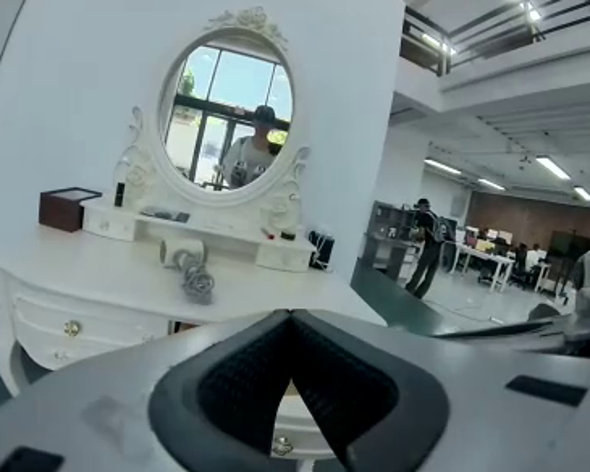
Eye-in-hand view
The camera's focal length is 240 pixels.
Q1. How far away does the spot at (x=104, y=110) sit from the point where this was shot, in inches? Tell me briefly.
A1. The z-distance from the camera to the spot at (x=104, y=110) is 24 in.

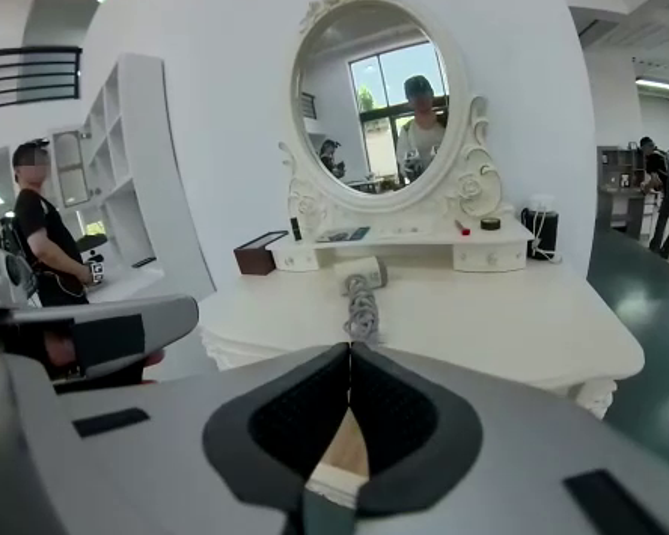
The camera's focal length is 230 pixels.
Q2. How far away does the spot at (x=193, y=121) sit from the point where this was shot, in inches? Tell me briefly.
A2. The z-distance from the camera to the spot at (x=193, y=121) is 33 in.

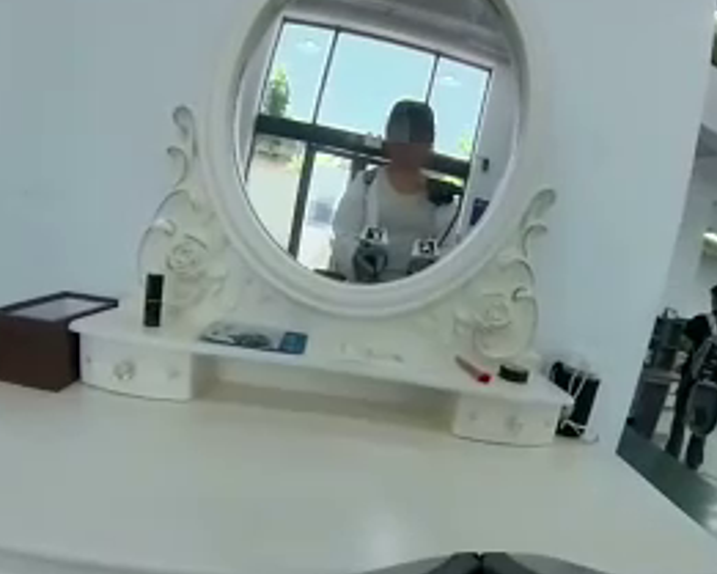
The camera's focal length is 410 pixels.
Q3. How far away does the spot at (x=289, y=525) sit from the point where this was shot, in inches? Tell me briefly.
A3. The z-distance from the camera to the spot at (x=289, y=525) is 14 in.

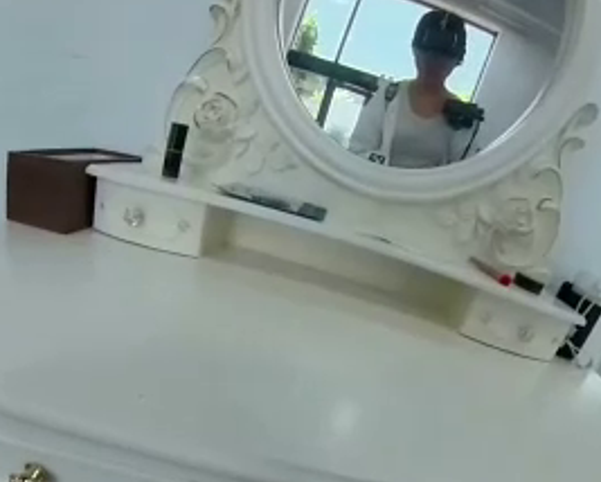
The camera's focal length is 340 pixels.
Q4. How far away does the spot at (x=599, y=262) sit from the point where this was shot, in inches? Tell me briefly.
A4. The z-distance from the camera to the spot at (x=599, y=262) is 19 in.

